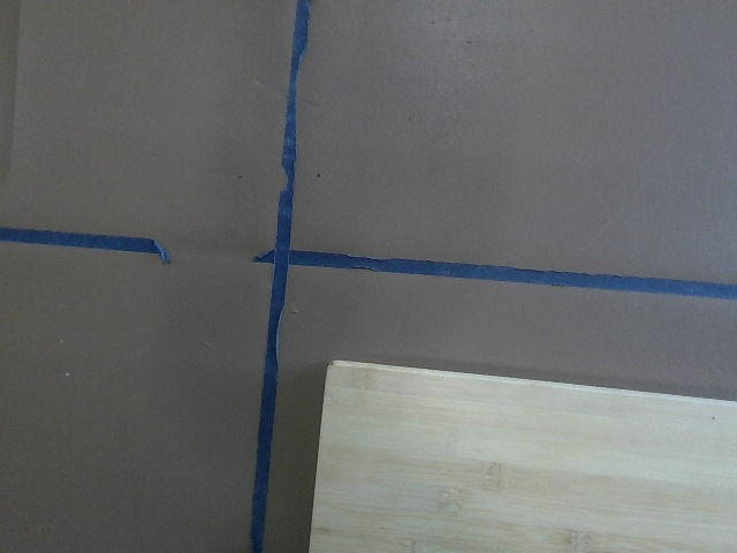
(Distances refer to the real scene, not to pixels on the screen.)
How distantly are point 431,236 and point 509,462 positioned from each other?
0.158 meters

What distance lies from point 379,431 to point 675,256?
0.232m

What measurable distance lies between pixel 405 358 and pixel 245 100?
0.693 feet

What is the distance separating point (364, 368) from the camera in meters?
0.353

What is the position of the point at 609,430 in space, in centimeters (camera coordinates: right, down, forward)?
(15.7, 10.2, 34.8)

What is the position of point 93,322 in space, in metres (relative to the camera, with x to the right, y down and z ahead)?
(-0.195, 0.033, 0.375)

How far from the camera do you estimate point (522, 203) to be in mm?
365

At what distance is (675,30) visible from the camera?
36.2 cm

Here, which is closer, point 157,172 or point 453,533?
point 453,533

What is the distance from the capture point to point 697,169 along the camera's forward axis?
1.183 feet

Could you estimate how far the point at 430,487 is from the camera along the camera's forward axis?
1.146 ft

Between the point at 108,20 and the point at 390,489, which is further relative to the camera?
the point at 108,20

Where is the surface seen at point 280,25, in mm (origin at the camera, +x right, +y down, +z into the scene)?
(-62, -173, 371)

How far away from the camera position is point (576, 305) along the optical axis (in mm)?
363

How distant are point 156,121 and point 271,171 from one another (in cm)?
8.9

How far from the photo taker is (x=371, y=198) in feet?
1.209

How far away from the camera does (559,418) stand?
34.9cm

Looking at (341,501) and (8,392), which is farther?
(8,392)

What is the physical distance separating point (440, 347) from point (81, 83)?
0.313m

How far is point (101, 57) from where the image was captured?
14.77 inches

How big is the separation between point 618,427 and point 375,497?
0.165 meters
